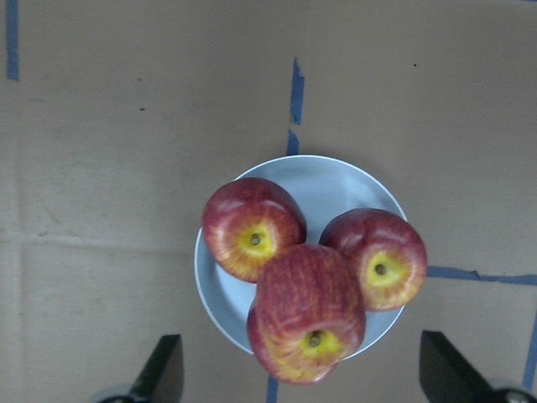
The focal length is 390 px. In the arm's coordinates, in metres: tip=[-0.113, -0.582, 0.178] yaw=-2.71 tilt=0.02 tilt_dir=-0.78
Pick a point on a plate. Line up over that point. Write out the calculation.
Plate: pixel (327, 186)
Spot straight below the gripper: (293, 298)
Offset right in the picture: about 0.035 m
Offset up in the picture: about 0.058 m
Picture right, in the arm's axes = (cos(yaw), sin(yaw)) = (cos(-2.71), sin(-2.71)) = (-0.908, -0.418)
Picture up, in the arm's axes = (-sin(yaw), cos(yaw)) = (0.418, -0.908)
Move = offset right * picture right + offset up * picture up = 0.035 * (-0.908, -0.418) + 0.058 * (0.418, -0.908) = (-0.008, -0.067) m
Goal = tip + move = (-0.113, -0.582) + (-0.008, -0.067) = (-0.121, -0.649) m
Distance to move = sqrt((-0.008)^2 + (-0.067)^2) = 0.067 m
Lined up before moving (within 0.02 m)? 0.067 >= 0.02, so no
